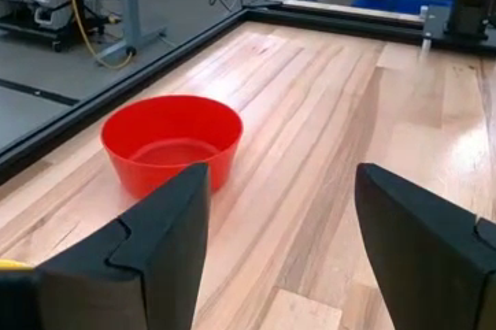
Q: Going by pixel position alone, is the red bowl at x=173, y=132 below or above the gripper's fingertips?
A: above
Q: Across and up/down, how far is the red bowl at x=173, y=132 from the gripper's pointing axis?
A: left by 8.1 cm / down by 11.3 cm
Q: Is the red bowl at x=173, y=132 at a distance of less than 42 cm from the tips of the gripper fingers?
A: yes
